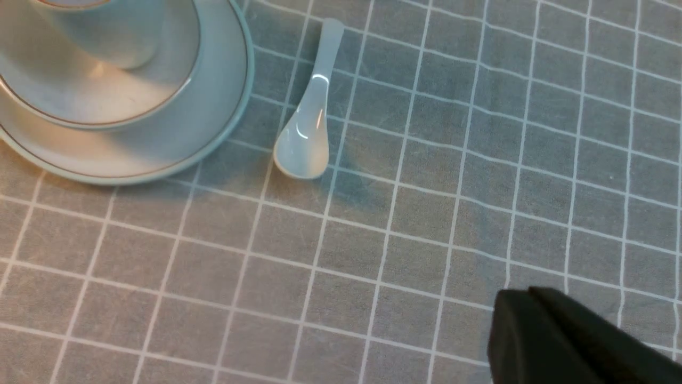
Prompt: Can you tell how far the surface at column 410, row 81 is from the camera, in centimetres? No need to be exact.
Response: about 40cm

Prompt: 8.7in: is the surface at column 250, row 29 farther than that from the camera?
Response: yes

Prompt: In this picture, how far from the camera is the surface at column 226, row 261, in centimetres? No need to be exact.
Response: about 34cm

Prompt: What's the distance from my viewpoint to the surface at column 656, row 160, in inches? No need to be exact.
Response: about 17in

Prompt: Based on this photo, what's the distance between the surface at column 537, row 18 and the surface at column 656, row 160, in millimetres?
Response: about 161mm

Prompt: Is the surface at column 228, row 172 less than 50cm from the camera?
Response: yes

